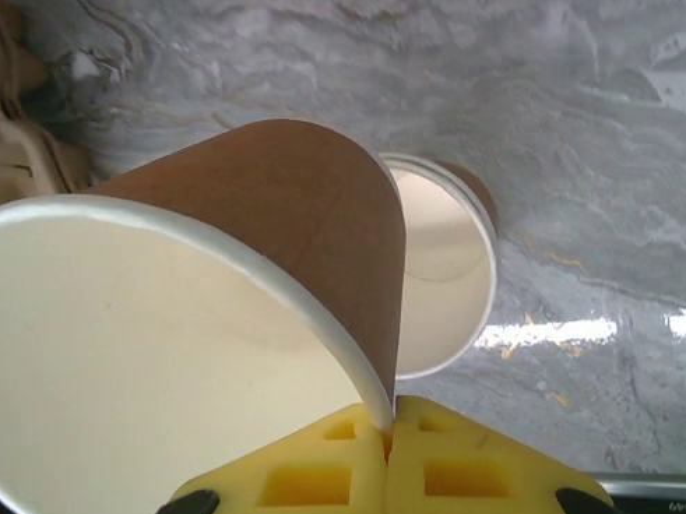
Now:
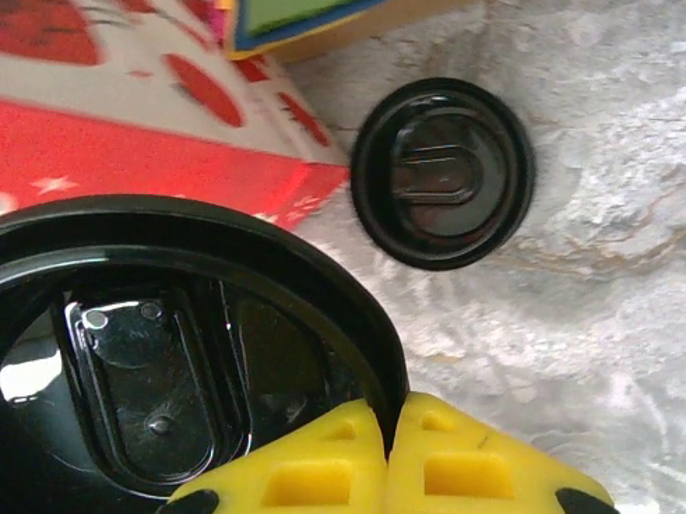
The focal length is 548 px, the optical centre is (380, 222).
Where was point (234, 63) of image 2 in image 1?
out of view
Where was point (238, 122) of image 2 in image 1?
out of view
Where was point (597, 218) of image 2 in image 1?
out of view
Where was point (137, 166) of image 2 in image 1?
out of view
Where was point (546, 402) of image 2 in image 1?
[487, 44]
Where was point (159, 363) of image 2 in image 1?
moved
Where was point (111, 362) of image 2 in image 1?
moved
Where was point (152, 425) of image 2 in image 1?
out of view
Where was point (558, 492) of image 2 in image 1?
on the gripper
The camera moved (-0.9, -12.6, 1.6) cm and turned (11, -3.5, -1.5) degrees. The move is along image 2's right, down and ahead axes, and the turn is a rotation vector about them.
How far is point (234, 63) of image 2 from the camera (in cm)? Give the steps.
Same point in image 1: out of view, so can't triangulate
Depth ≈ 26.2 cm
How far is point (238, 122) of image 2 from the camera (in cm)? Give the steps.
Same point in image 1: out of view, so can't triangulate
Depth ≈ 21.9 cm
